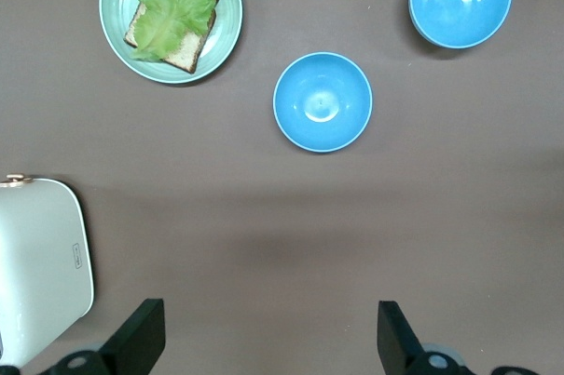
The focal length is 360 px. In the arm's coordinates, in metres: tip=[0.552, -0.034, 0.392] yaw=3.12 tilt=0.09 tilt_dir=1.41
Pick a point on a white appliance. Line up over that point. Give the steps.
White appliance: at (43, 266)
Going straight down, the gripper lands at: (292, 166)
Offset right in the picture ≈ -0.322 m
Offset up in the picture ≈ -0.104 m
Picture right, in the arm's axes = (cos(yaw), sin(yaw)) = (cos(3.12), sin(3.12)) = (-1.000, 0.022)
Picture up, in the arm's axes = (-sin(yaw), cos(yaw)) = (-0.022, -1.000)
Move = offset right * picture right + offset up * picture up = -0.322 * (-1.000, 0.022) + (-0.104) * (-0.022, -1.000) = (0.324, 0.097) m
Goal = tip + move = (0.552, -0.034) + (0.324, 0.097) = (0.876, 0.063) m
Distance to move = sqrt(0.324^2 + 0.097^2) = 0.338 m
Lined up before the move (within 0.02 m)? 0.338 >= 0.02, so no
